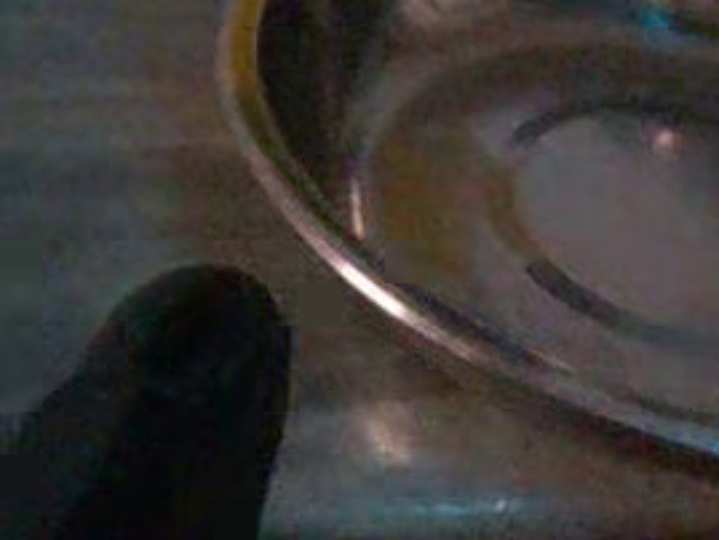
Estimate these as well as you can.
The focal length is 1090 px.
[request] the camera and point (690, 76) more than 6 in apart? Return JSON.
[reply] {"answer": true}
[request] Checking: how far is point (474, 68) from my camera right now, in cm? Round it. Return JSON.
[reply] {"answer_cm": 20}
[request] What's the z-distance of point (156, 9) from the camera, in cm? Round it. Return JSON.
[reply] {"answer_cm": 21}
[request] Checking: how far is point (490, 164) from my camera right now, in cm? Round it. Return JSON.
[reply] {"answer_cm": 18}
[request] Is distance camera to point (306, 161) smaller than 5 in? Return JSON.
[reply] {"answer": false}
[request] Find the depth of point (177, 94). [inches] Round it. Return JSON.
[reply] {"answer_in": 7}
